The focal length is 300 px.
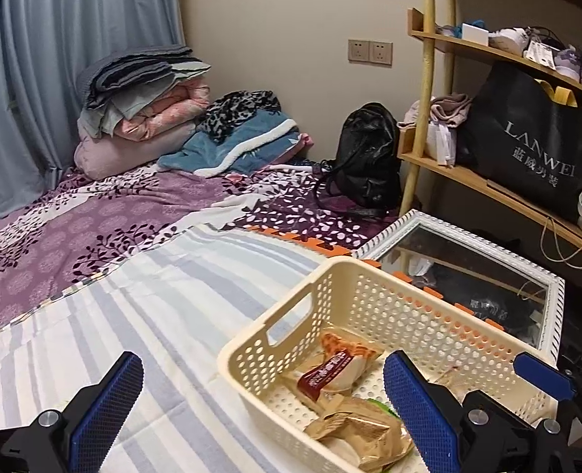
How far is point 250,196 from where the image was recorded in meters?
0.919

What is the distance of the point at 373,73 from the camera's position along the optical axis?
917 millimetres

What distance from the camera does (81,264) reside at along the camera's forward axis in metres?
0.639

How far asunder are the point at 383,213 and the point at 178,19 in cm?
151.0

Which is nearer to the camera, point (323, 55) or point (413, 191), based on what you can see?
point (413, 191)

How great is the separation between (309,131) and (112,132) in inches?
31.93

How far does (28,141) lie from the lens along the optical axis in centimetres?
91.2

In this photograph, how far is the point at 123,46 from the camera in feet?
3.939

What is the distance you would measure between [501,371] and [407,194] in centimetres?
55.0

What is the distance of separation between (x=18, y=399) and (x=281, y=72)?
4.461ft

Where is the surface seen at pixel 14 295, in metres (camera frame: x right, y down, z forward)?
(-0.704, 0.127, 0.519)

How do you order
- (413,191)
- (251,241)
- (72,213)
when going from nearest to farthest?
(251,241)
(413,191)
(72,213)

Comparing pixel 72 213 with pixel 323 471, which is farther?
pixel 72 213

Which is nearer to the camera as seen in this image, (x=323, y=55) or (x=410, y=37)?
(x=410, y=37)

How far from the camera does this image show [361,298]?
13.13 inches

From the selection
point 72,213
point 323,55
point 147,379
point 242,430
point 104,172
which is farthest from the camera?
point 104,172

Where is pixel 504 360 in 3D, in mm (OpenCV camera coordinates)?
(224, 117, 232)

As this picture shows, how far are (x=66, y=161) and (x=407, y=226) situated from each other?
1.502m

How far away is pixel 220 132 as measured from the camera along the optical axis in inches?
45.00

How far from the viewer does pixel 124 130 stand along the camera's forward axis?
40.98 inches

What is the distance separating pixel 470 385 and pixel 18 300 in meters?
0.911

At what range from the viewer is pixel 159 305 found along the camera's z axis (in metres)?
0.421

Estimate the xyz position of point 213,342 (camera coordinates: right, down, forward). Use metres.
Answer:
(-0.096, 0.131, 0.352)
